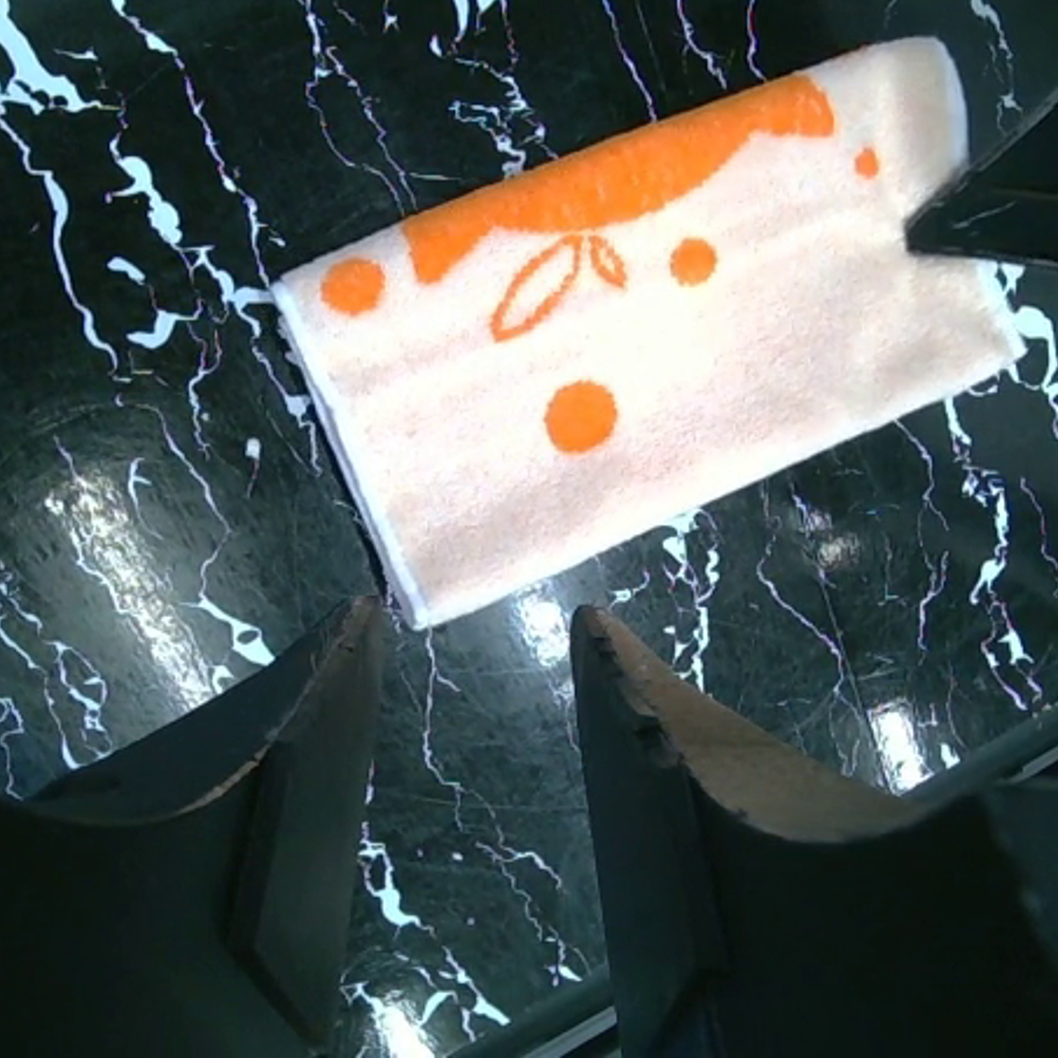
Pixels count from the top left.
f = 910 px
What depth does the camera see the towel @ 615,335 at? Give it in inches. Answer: Close to 12.2 inches.
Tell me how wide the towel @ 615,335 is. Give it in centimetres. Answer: About 12.6 centimetres, judging by the image.
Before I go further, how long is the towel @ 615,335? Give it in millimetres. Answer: Roughly 219 millimetres at its longest.
